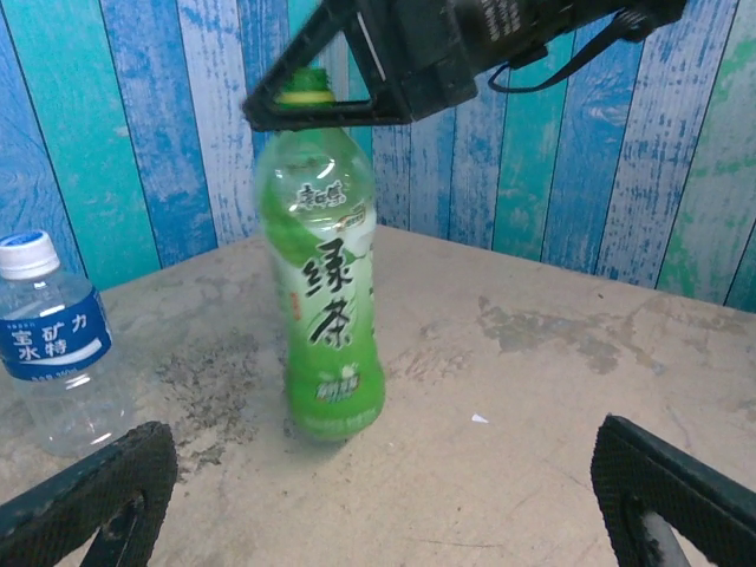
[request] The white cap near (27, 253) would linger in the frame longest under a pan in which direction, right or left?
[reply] Left
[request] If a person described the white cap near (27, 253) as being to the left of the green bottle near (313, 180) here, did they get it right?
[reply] Yes
